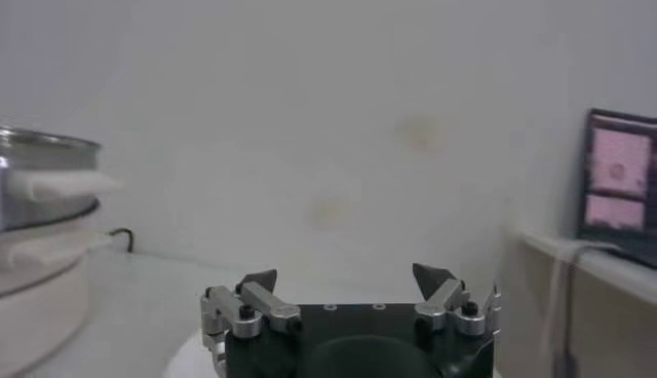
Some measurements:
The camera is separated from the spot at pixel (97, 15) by 63.7 centimeters.
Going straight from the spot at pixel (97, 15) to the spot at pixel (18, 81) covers 19.4 centimeters.
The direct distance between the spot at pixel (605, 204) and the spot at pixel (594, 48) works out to 30.7 centimeters.
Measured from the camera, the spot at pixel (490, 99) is 65.4 centimeters away.
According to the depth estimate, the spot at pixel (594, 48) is 65.8 centimeters from the camera.
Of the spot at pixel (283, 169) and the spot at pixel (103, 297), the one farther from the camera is the spot at pixel (283, 169).
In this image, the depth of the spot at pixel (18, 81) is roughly 63.9 centimeters.
